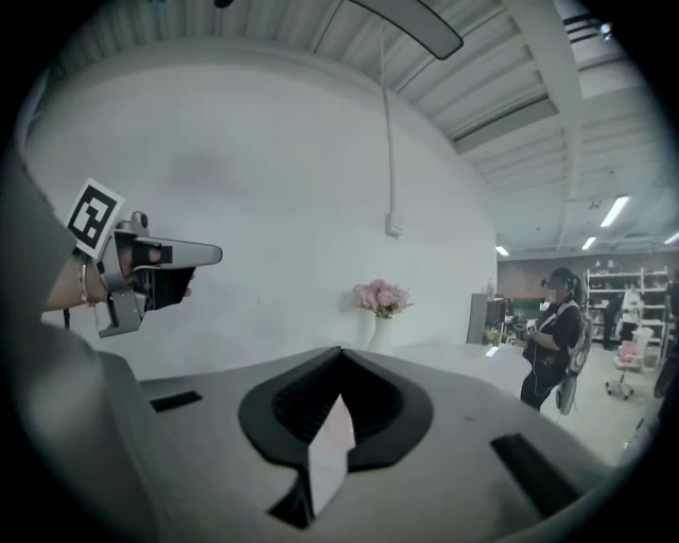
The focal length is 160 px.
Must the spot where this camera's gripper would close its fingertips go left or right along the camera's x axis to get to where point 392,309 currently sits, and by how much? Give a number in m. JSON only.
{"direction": "right", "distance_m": 0.158}

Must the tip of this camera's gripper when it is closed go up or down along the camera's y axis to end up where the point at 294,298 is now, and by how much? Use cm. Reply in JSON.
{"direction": "down", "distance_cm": 4.9}

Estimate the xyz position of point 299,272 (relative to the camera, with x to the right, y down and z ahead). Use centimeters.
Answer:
(-13.6, 1.3, 53.6)

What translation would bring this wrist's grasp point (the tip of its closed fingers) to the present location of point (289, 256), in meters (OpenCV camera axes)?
(-0.162, -0.094, 0.415)

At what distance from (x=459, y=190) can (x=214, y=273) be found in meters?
1.78

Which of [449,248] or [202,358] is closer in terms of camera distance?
[202,358]

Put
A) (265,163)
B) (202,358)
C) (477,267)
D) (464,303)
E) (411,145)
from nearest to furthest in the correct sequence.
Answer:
(202,358), (265,163), (411,145), (464,303), (477,267)

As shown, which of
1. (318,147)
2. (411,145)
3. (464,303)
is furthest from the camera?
(464,303)

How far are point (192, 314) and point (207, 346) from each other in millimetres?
110

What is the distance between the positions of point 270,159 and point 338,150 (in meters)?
0.31

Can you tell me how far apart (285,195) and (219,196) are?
22.5cm

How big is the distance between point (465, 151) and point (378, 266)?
67.92 inches

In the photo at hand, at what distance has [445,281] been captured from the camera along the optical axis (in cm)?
93.6

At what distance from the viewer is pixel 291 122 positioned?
20.70 inches

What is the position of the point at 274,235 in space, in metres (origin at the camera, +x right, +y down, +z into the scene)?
(-0.215, -0.107, 0.501)

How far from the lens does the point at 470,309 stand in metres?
1.15

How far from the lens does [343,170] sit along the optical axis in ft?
2.05

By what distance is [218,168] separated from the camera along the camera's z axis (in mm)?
413

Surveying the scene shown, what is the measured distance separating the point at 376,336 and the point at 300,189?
22.89 inches

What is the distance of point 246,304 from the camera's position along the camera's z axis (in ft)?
1.50

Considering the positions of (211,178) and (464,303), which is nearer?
(211,178)

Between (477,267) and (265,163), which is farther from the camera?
(477,267)

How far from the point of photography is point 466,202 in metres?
1.20

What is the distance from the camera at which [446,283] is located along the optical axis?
941 millimetres

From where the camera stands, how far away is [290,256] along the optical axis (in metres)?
0.52

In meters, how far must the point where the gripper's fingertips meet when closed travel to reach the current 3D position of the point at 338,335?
0.53

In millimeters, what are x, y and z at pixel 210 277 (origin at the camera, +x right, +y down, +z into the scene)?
(-392, 28, 410)
